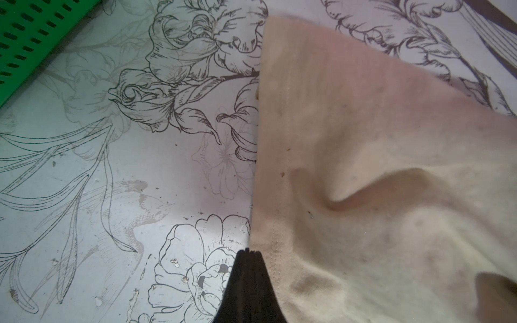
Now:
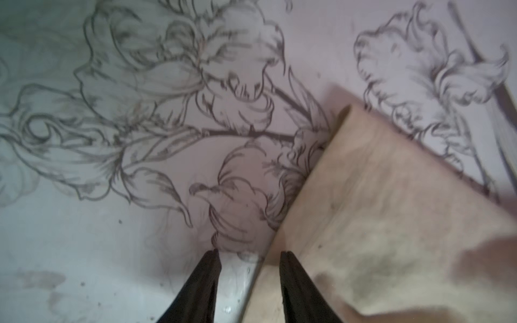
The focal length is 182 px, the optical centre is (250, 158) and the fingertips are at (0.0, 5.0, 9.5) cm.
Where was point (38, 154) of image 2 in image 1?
[130, 107]
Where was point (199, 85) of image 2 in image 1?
[215, 49]
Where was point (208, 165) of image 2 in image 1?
[227, 100]
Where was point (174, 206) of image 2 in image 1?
[208, 131]
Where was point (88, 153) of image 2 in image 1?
[155, 103]
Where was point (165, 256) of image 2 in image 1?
[205, 167]
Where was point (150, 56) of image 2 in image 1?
[184, 39]
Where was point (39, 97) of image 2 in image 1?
[129, 75]
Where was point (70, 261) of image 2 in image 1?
[149, 173]
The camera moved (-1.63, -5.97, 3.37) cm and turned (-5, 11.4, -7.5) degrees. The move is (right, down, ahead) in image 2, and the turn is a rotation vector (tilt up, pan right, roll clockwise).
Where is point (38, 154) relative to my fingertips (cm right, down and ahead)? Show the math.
In image 1: (130, 107)
Lens distortion: small
Without the rotation = (130, 107) rotated by (5, -11.4, 7.5) degrees = (74, 57)
Shift in y = 57 - 154 = -97 px
Pixels from centre = 57 - 158 = -101 px
Depth = (focal length * move down - pixels from centre * move ahead) / shift = (182 * (-5.97) - (-101) * 3.37) / (-97) = (-1086.54 - (-340.37)) / (-97) = -746.17 / (-97) = 7.7 cm
Right of the camera = (x - centre x) * depth / focal length = (38 - 250) * 7.7 / 182 = -9.0 cm
Down from the camera = (y - centre y) * depth / focal length = (154 - 158) * 7.7 / 182 = -0.2 cm
Offset = (right, down, depth) - fingertips = (-9.0, -0.2, 7.7) - (0.0, 5.0, 9.5) = (-9.0, -5.2, -1.8) cm
Is that point where the fingertips would close? no
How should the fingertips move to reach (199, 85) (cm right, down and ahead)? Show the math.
In image 1: (215, 49)
Lens distortion: small
Without the rotation = (215, 49) rotated by (5, -11.4, 7.5) degrees = (190, 13)
Shift in y = 13 - 85 = -72 px
Pixels from centre = 13 - 158 = -145 px
Depth = (focal length * move down - pixels from centre * move ahead) / shift = (182 * (-5.97) - (-145) * 3.37) / (-72) = (-1086.54 - (-488.65)) / (-72) = -597.89 / (-72) = 8.3 cm
Right of the camera: about -2.3 cm
Down from the camera: about -3.1 cm
Offset = (right, down, depth) - fingertips = (-2.3, -3.1, 8.3) - (0.0, 5.0, 9.5) = (-2.3, -8.1, -1.2) cm
Is that point where the fingertips would close? no
